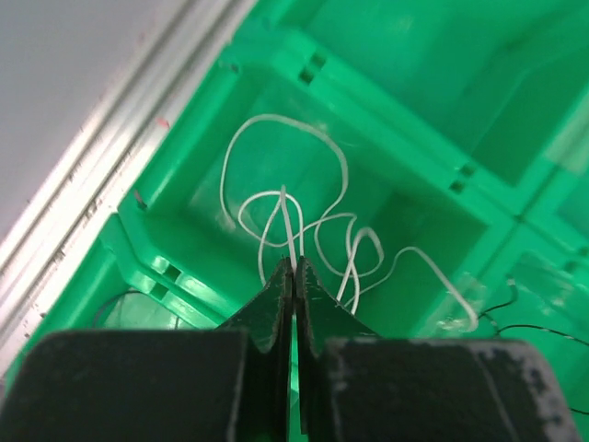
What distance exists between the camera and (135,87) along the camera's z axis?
0.828 feet

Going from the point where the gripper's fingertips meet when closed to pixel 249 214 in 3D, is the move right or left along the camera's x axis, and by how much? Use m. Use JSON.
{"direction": "left", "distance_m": 0.032}

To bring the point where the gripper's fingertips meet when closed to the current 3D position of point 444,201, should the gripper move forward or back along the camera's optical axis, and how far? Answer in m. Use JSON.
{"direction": "forward", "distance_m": 0.034}

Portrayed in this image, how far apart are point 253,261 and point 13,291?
17.8cm

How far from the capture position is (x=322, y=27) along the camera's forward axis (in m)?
0.240

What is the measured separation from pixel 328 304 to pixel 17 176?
253 mm

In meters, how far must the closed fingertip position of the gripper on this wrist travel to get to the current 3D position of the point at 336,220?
0.105

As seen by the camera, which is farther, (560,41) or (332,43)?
(332,43)

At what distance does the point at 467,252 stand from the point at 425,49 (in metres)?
0.147

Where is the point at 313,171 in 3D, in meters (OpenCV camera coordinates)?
(0.009, -0.034, 0.246)

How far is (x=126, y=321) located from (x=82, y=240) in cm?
6.6

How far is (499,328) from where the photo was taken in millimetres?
256

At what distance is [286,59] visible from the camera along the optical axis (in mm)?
168

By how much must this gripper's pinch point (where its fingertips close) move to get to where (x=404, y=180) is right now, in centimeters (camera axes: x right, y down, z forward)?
(6.0, -4.3, 5.0)

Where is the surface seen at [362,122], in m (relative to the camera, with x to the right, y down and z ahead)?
(0.029, -0.047, 0.170)

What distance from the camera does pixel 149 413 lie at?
0.029 metres

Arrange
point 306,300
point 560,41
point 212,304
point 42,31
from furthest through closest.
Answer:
point 42,31, point 560,41, point 212,304, point 306,300

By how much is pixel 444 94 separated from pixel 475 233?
4.53 inches

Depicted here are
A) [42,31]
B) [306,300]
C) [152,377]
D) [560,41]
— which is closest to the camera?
[152,377]

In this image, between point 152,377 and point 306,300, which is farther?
point 306,300

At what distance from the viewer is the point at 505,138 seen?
0.212 metres

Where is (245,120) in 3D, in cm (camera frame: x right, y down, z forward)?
(-3.7, -6.8, 24.2)

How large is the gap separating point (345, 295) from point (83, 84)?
22.9 cm

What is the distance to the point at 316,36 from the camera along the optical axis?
0.240 meters

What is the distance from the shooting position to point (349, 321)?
8.6cm

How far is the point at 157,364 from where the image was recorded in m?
0.032

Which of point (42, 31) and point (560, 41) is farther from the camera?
point (42, 31)
